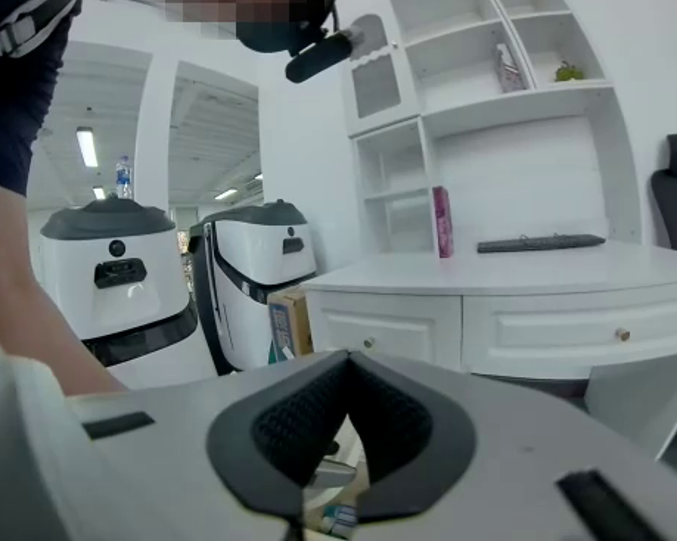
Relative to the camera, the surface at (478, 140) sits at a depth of 78.2 centimeters.
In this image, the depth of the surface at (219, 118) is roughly 246.5 centimeters.
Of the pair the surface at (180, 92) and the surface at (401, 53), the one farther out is the surface at (180, 92).
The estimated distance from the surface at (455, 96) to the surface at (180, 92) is 253.3 centimeters.
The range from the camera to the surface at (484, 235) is 87.1 centimeters.
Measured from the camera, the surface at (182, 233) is 599.8 centimeters away.
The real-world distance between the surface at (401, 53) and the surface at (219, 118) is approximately 298.1 centimeters.
